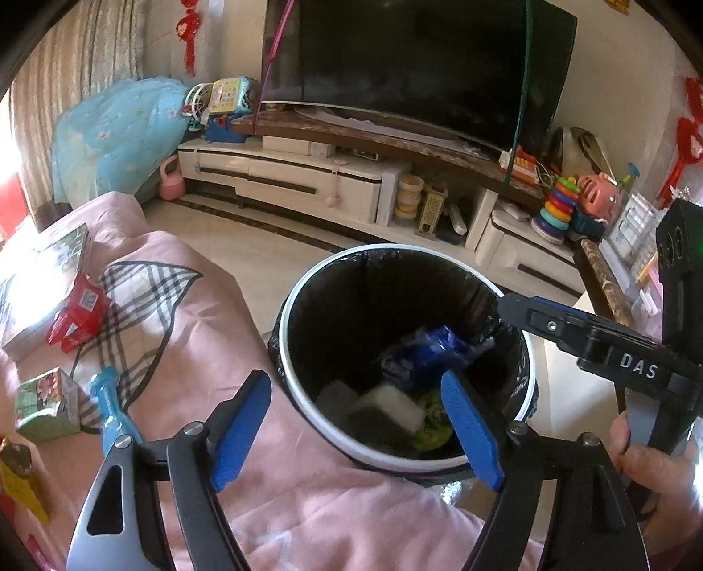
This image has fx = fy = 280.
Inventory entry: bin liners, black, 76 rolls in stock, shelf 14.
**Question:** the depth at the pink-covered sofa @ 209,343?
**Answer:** It's roughly 7.1 inches from the lens.

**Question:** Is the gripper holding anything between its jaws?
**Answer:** No, its jaws are open and nothing is held between them.

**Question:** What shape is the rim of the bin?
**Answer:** Round.

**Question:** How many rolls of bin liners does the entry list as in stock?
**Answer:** 76 rolls

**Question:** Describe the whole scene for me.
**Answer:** This is a lived-in room with a large dark television above a long pale cabinet, with toys and other odds and ends around it. In front are a bin lined with a black bag and a pink-covered surface scattered with small items. A black gripper with blue pads reaches in from the bottom, and a hand shows at the right.

